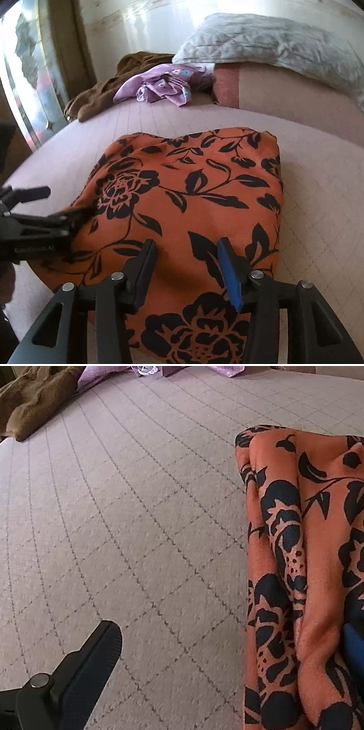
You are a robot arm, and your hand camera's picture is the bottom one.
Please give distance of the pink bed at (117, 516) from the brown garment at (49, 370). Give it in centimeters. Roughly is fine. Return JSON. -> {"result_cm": 41}
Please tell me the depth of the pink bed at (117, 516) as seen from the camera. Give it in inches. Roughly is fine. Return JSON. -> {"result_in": 9}
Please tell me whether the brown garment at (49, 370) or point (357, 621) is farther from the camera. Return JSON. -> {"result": "brown garment at (49, 370)"}
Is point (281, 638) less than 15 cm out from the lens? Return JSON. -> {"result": true}
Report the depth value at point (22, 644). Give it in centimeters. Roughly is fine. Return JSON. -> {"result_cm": 17}
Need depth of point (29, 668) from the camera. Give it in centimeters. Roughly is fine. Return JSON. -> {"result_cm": 15}
